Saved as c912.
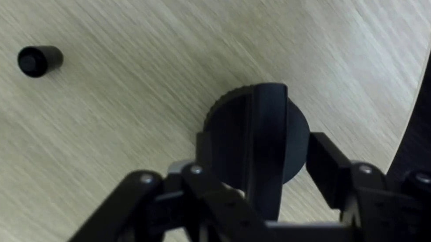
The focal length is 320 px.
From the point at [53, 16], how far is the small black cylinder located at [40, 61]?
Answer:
35 millimetres
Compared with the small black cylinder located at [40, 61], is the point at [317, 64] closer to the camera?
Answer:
no
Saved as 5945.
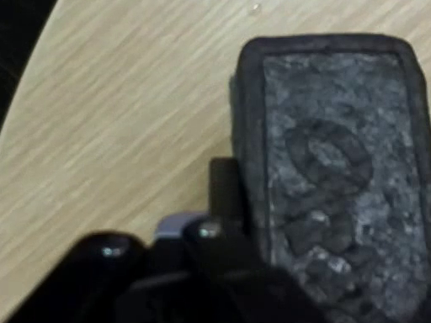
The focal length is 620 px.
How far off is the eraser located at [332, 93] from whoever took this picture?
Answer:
165 millimetres
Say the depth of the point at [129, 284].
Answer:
113 millimetres
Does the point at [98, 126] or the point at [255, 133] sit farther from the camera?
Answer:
the point at [98, 126]
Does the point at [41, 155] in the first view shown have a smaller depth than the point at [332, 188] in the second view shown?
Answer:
no
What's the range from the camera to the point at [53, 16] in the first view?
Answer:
194 millimetres
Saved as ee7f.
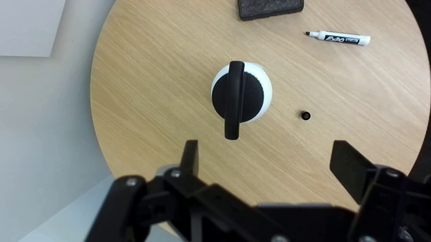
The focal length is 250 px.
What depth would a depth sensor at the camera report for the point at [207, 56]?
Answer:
554 millimetres
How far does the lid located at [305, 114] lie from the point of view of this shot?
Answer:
520 millimetres
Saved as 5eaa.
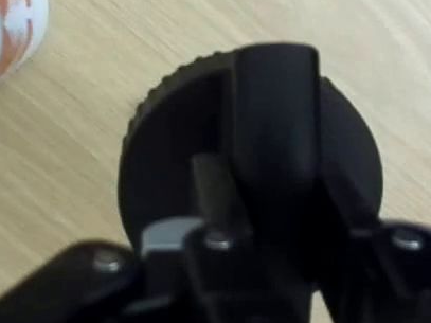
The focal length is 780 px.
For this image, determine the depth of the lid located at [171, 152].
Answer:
194 millimetres
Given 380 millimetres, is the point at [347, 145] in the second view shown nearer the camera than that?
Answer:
yes
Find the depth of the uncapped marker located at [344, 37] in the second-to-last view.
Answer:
479 millimetres
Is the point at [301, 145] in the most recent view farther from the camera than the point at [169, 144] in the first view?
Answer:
no
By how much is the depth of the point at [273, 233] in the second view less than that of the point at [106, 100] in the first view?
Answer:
61 millimetres
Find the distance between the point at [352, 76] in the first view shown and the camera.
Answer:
210 millimetres
